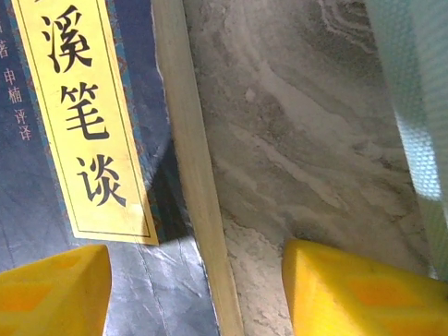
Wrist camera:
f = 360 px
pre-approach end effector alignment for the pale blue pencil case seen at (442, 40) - right by 1.3 in, up by 2.4 in
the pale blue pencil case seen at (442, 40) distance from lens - 1.9 in
